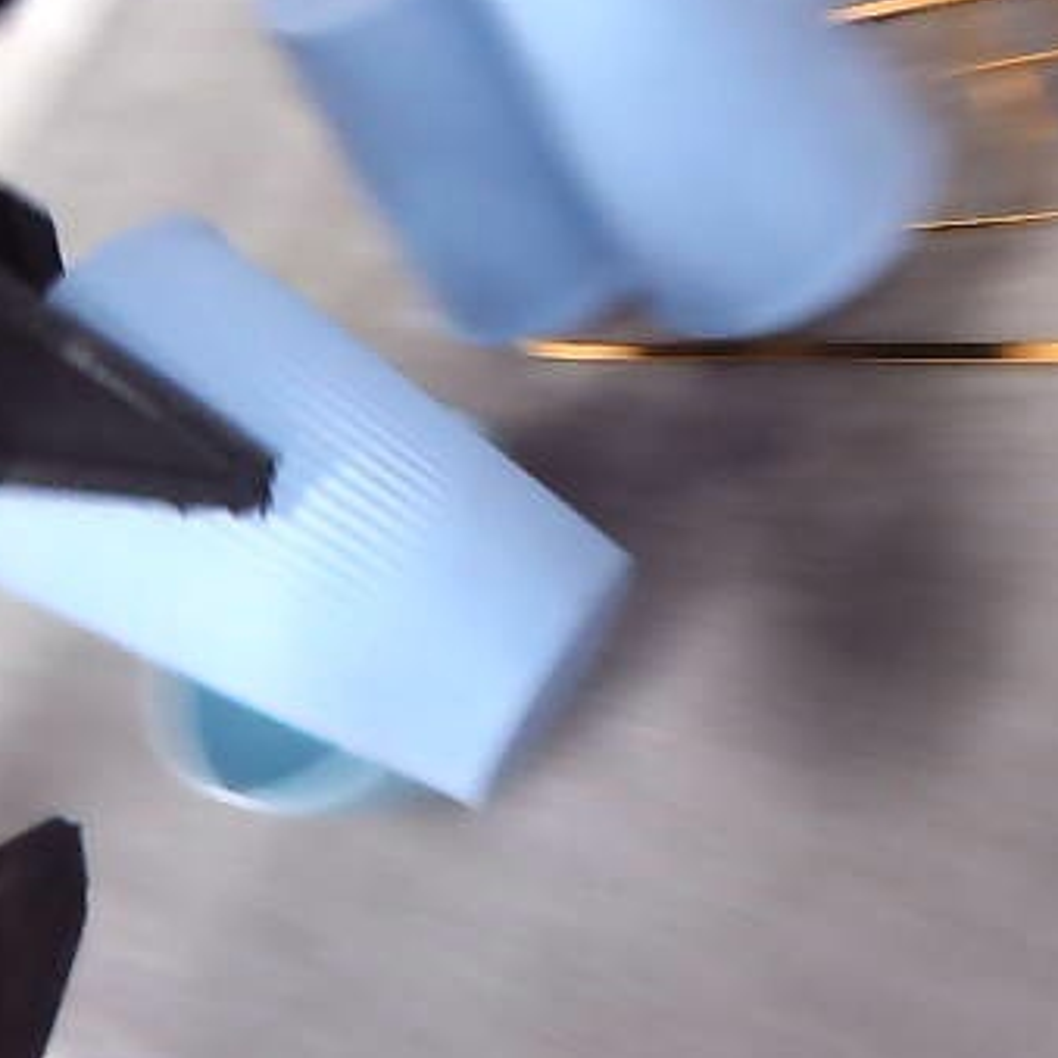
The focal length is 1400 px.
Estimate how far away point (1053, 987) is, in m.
0.276
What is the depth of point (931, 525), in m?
0.341
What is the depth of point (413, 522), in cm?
24.0
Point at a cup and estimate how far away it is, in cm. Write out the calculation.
Pixel: (413, 603)
Endpoints: (205, 685), (383, 363)
Size in the image = √((383 - 205)² + (685 - 363)²) = 368 px
True size ≈ 6.5 cm
Distance = focal length · true size / size in the image = 1400 · 6.5 / 368 = 24.7 cm
